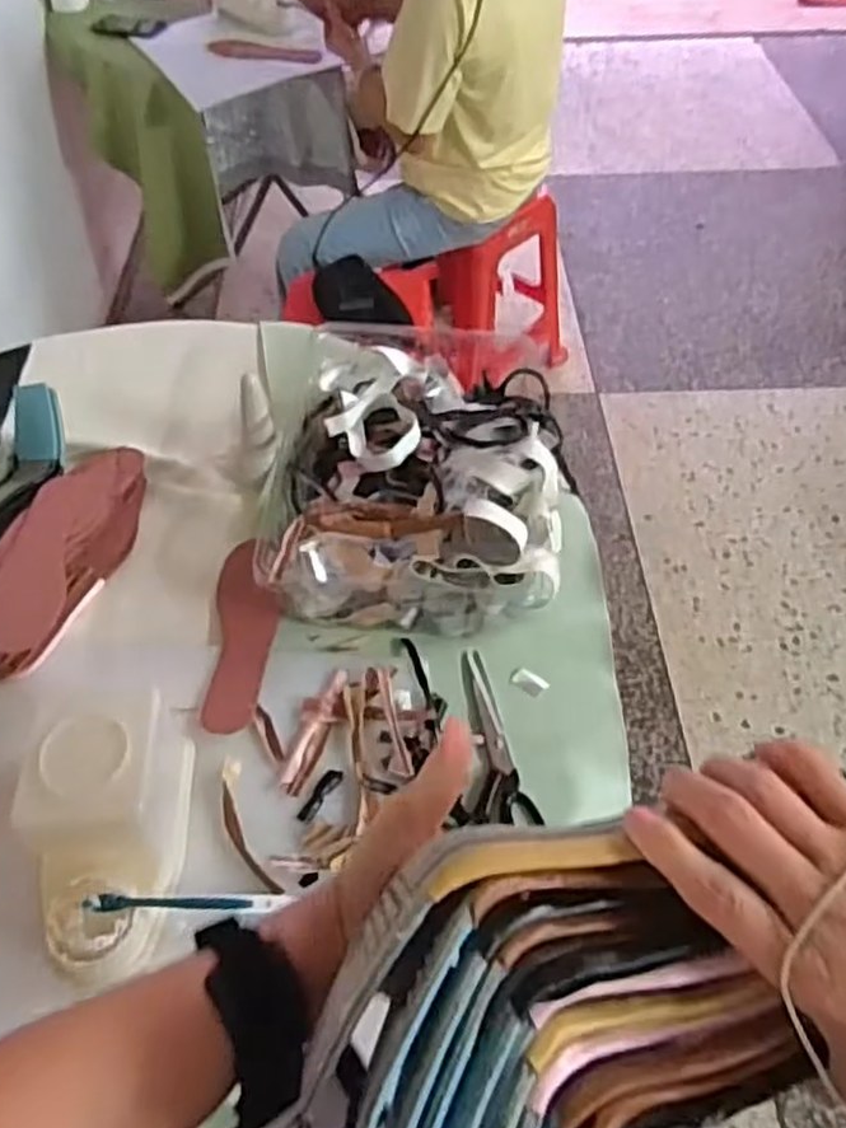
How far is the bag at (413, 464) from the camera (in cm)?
91.2
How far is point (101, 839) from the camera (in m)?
0.611
